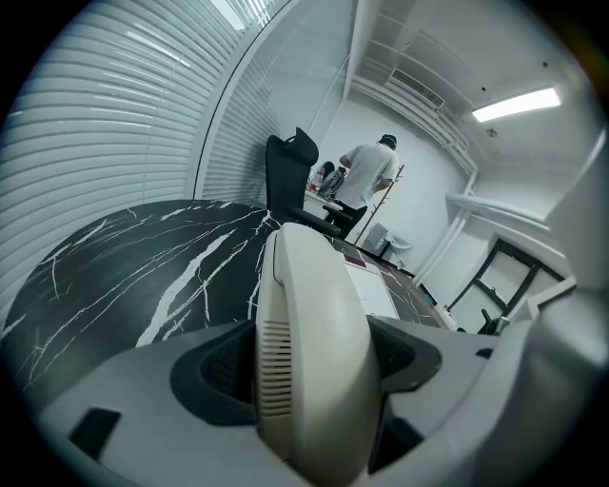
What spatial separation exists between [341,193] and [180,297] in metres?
1.51

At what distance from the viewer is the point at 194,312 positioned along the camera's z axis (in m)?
0.12

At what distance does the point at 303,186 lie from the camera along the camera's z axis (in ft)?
3.29

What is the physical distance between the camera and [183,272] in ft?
0.49

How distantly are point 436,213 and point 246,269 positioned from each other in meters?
3.48

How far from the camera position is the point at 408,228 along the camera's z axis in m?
2.45

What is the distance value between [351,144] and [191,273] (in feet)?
9.02

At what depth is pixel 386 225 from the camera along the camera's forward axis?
8.221ft

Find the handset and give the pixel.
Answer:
(310,285)

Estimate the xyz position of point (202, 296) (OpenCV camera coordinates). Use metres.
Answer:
(-0.120, 0.060, 0.140)

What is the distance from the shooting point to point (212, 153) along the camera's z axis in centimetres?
39.3

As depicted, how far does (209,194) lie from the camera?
0.49 metres

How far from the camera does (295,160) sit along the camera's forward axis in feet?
2.67

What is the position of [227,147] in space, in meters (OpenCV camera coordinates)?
(-0.295, -0.370, 0.446)

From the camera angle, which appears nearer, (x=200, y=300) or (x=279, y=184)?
(x=200, y=300)

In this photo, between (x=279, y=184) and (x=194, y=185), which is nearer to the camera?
(x=194, y=185)

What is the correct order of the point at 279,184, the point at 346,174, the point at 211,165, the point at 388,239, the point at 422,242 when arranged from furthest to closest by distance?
1. the point at 422,242
2. the point at 388,239
3. the point at 346,174
4. the point at 279,184
5. the point at 211,165

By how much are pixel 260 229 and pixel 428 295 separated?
11.010ft
